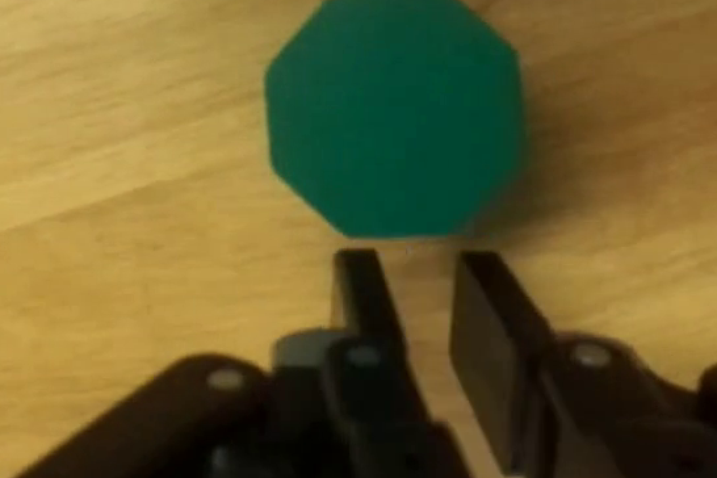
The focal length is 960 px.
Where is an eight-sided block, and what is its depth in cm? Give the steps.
Position in the image: (395, 113)
Endpoints: (266, 121), (523, 103)
Span in the image = sqrt((523 - 266)^2 + (121 - 103)^2) = 258 px
Actual span: about 3.8 cm
Distance from the camera = focal length * actual span / span in the image = 960 * 3.8 / 258 = 14.1 cm
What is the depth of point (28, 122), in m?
0.19
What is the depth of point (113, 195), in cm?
19.3
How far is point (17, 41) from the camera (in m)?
0.19
